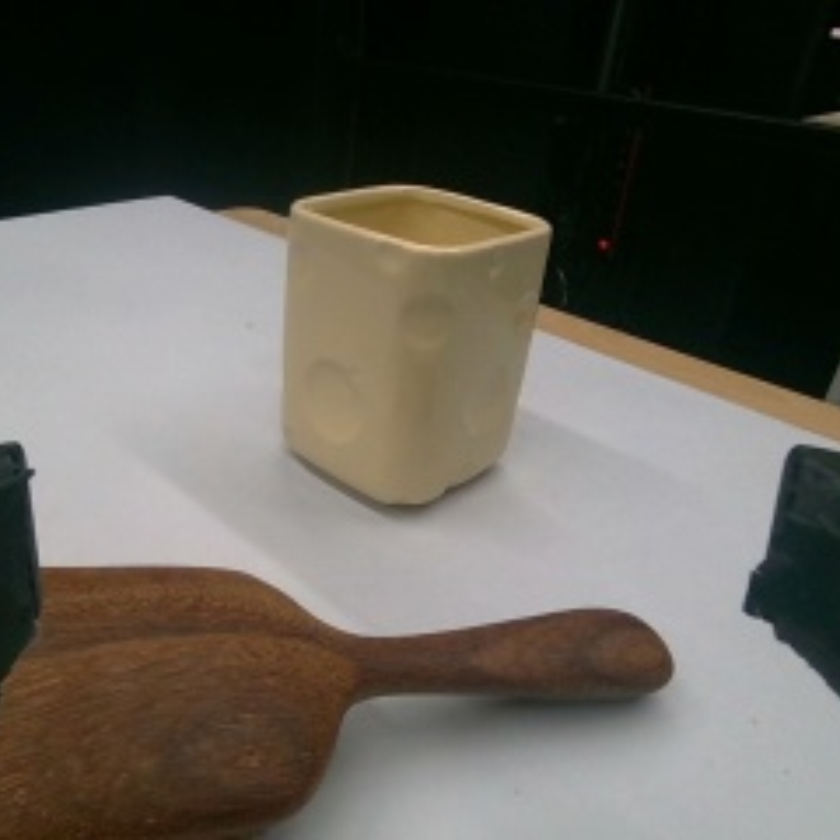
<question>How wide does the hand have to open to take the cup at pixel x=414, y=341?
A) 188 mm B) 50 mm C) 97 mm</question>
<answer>C) 97 mm</answer>
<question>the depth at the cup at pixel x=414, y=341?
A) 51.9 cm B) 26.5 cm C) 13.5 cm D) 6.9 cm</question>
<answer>B) 26.5 cm</answer>
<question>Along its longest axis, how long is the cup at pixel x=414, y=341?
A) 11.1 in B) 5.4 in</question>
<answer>B) 5.4 in</answer>
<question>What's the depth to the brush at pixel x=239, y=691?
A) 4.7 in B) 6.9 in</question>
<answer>B) 6.9 in</answer>
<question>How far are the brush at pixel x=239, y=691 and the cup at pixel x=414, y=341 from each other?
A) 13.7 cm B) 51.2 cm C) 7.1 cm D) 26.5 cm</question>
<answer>A) 13.7 cm</answer>
